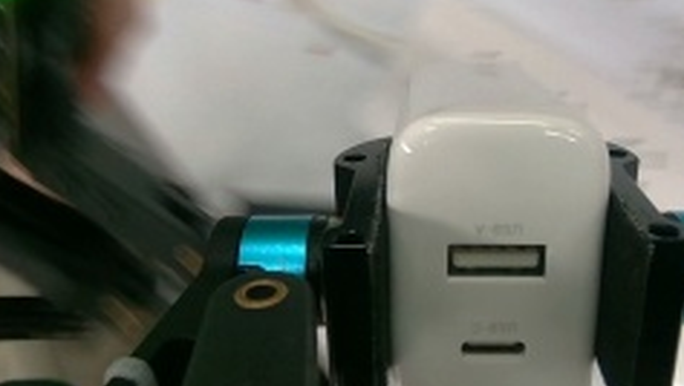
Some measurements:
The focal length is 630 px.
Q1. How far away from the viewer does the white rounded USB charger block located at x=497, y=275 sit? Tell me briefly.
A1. Close to 8.5 cm.

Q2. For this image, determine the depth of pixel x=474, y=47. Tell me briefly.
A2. About 33.6 cm.

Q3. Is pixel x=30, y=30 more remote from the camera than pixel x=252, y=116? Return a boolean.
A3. False

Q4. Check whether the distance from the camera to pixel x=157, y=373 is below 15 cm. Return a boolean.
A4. True

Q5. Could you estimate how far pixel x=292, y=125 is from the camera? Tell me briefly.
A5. Estimated at 42.5 cm.

